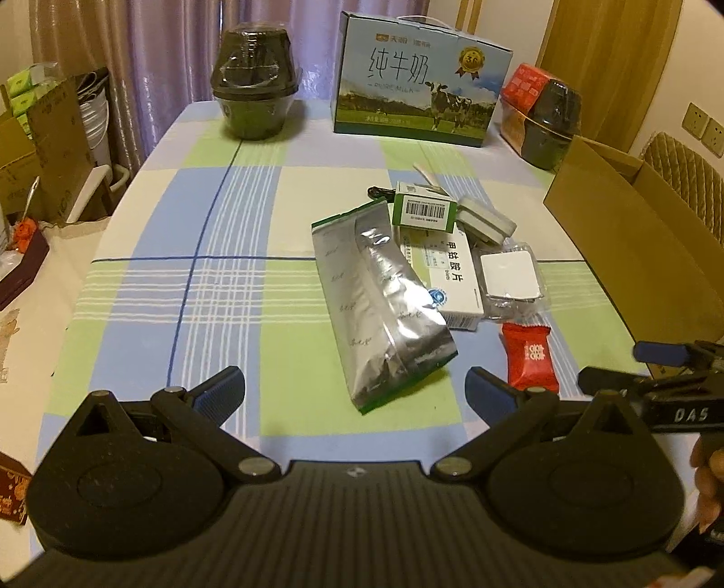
From where this photo was taken, how far away is the blue milk carton? Give it in inches. A rough figure will do.
Answer: 18 in
Is the green barcoded box more in the foreground than point 298,43? (Y/N)
Answer: Y
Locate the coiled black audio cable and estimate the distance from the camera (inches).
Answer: no coiled black audio cable in this image
nearer the camera? point 193,138 or the white medicine box seen at 448,276
Answer: the white medicine box seen at 448,276
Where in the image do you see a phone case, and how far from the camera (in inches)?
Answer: no phone case in this image
